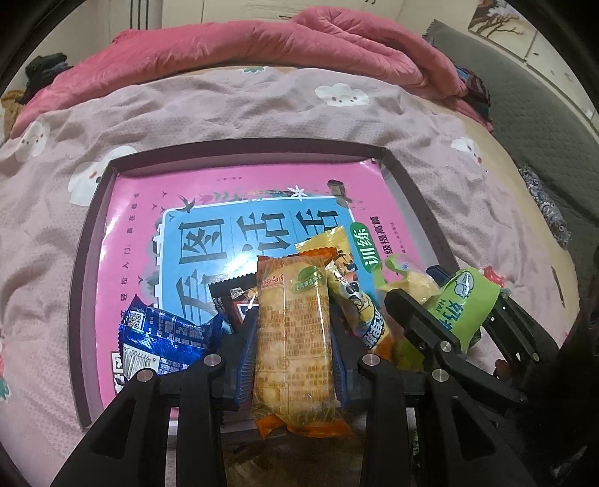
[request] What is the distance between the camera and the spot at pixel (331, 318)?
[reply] 10.9 cm
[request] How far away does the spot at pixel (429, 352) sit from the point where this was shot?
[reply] 9.5 cm
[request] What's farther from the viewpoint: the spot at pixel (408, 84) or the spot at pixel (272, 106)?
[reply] the spot at pixel (408, 84)
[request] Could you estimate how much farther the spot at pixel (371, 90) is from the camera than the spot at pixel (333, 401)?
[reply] 24.2 cm
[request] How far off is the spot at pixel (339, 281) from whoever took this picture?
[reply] 12.9 cm
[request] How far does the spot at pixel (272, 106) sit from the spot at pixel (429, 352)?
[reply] 30.7 cm
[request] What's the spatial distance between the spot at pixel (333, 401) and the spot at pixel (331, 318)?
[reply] 4.1 cm
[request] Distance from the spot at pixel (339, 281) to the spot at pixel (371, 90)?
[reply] 39.2 cm
